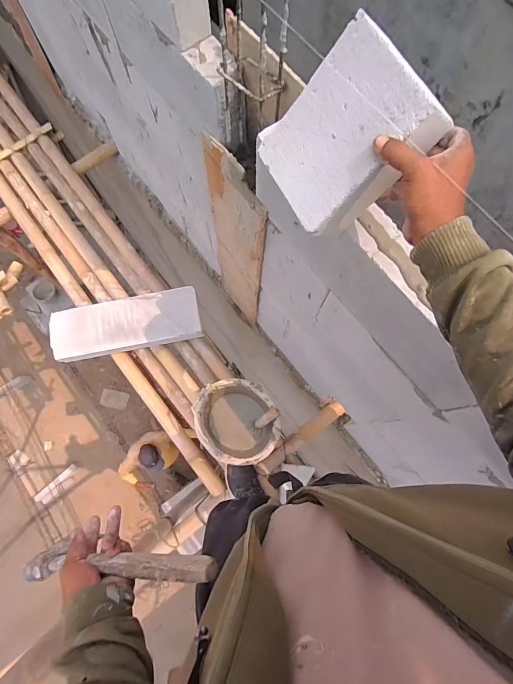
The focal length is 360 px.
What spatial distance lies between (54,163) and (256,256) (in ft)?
4.37

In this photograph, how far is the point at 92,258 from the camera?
1608 millimetres

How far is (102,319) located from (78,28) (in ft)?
3.10

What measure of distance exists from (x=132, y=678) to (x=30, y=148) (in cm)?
211.7

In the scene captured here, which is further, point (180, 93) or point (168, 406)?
point (168, 406)

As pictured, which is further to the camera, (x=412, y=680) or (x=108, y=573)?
(x=108, y=573)

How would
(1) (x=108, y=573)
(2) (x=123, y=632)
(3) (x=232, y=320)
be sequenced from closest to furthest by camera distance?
(2) (x=123, y=632)
(1) (x=108, y=573)
(3) (x=232, y=320)

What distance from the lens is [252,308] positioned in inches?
58.44

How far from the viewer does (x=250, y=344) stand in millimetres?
2416

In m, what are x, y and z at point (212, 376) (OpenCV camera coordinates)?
(-0.181, 0.140, 1.463)

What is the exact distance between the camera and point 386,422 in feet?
3.42

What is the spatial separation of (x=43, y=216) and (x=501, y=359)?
1.87 metres

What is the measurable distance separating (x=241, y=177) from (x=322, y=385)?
0.85 metres

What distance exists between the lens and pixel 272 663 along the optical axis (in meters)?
0.19

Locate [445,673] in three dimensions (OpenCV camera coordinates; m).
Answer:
(0.085, 0.149, 0.160)

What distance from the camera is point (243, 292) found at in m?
1.44

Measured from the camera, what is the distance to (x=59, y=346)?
4.729 ft

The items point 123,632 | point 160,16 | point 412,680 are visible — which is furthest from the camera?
point 160,16

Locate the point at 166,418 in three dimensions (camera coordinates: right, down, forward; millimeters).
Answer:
(-356, 303, 1418)

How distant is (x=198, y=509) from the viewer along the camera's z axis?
1.41 m

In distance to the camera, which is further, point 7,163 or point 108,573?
point 7,163

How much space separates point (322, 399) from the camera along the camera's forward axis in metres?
1.50

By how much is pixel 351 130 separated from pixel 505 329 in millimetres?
291
